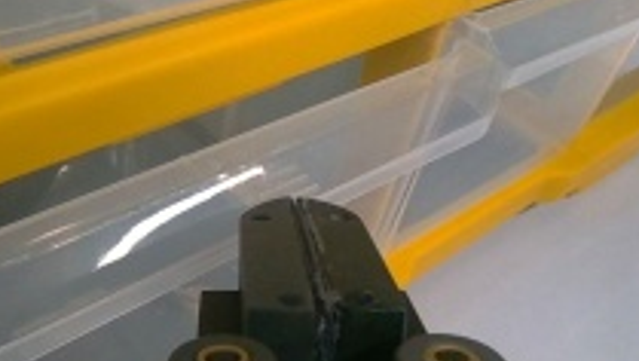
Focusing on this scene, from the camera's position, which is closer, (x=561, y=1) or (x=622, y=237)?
(x=561, y=1)

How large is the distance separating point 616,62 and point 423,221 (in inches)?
3.42

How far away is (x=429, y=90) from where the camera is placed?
14.1 cm

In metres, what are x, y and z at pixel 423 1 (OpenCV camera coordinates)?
(0.018, -0.033, 0.130)

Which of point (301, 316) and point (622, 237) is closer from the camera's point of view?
point (301, 316)

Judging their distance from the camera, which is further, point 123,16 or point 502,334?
point 502,334

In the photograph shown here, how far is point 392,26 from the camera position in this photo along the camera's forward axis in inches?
5.01

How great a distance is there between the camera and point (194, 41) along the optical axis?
0.319 feet

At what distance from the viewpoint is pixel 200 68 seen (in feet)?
0.319

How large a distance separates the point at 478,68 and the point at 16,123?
0.098m

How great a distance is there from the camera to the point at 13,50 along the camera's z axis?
0.266 feet

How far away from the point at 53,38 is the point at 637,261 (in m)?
0.244

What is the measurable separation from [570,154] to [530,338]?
0.081 metres

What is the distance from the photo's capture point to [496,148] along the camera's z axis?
23.0cm

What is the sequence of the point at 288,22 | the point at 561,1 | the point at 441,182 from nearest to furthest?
the point at 288,22, the point at 561,1, the point at 441,182

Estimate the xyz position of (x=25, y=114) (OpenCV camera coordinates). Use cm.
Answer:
(-3.6, -0.8, 7.9)

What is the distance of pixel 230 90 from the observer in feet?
0.342

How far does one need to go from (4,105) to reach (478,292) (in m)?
0.193

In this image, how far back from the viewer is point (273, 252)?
0.096 metres

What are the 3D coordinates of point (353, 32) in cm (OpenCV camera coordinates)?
(0.5, -2.5, 12.0)

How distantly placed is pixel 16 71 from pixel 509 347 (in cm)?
18.6

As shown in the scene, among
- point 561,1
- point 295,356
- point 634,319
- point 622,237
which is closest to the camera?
point 295,356

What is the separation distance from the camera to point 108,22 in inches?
3.54
